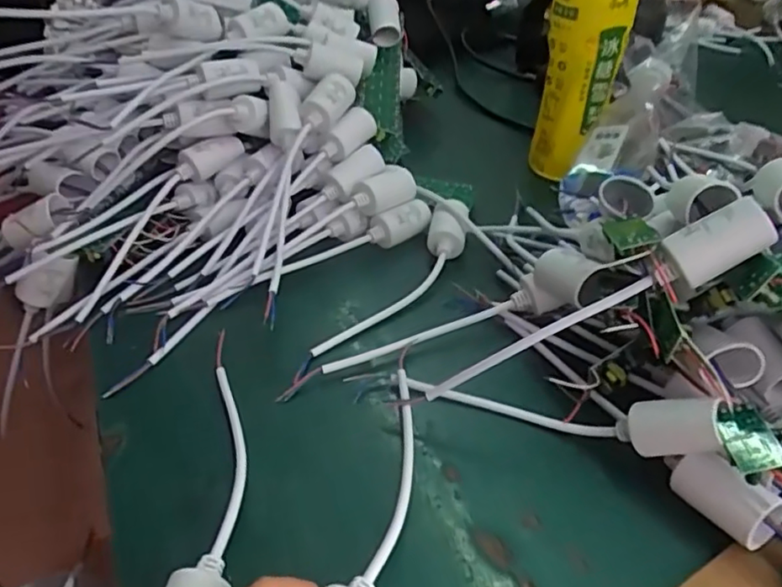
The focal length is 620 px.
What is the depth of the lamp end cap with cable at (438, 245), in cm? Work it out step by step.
Edges: (456, 199), (278, 401)
Physical size: about 18.7 cm
Size in the image = sqrt((456 - 278)^2 + (401 - 199)^2) = 269 px
Distance = focal length * physical size / size in the image = 620 * 18.7 / 269 = 43.1 cm
